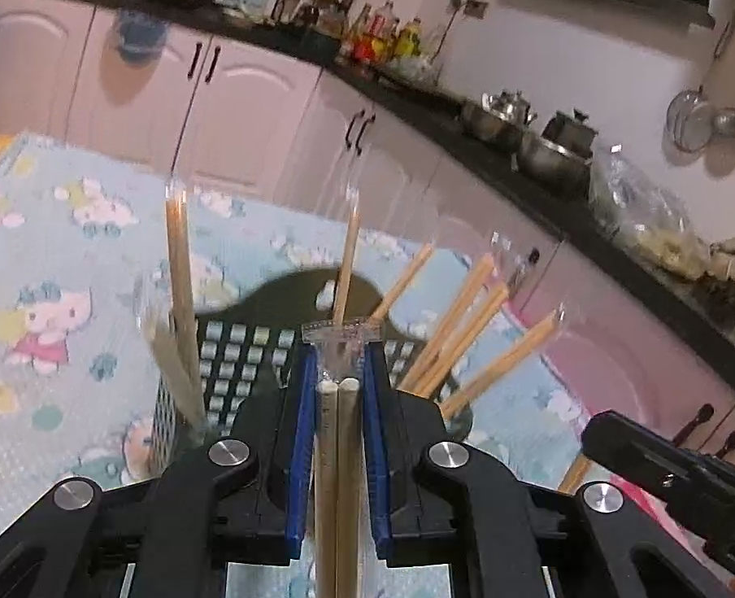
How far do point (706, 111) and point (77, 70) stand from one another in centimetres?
180.9

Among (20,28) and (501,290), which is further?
(20,28)

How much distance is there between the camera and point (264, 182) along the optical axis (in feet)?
5.865

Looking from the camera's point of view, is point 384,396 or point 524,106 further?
point 524,106

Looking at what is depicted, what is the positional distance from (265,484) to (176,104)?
5.483 ft

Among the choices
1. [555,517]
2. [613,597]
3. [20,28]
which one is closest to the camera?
[613,597]

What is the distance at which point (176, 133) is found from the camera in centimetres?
154.8

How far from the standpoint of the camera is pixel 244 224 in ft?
2.100

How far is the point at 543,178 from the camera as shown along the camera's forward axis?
833 millimetres

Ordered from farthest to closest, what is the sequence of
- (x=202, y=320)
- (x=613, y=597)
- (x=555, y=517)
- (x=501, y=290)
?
(x=501, y=290), (x=202, y=320), (x=555, y=517), (x=613, y=597)

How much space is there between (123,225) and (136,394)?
10.03 inches

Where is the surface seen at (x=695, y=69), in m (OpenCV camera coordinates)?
(0.870, -0.558, 0.998)

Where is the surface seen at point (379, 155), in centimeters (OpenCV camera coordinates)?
(3.3, -36.9, 126.4)

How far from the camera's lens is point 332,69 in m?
1.549

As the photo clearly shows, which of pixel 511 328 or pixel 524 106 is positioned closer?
pixel 511 328

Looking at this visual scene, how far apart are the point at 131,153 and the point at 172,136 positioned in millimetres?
159

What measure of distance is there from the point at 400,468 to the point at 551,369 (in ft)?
1.988

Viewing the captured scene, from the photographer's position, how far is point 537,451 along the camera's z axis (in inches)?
18.71

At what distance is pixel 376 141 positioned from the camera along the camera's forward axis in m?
1.280

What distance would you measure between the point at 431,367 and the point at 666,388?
0.448m

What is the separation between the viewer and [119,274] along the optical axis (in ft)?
1.450

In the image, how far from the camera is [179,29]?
52.67 inches

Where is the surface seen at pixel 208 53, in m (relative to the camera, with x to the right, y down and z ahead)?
(-0.512, -0.787, 1.424)
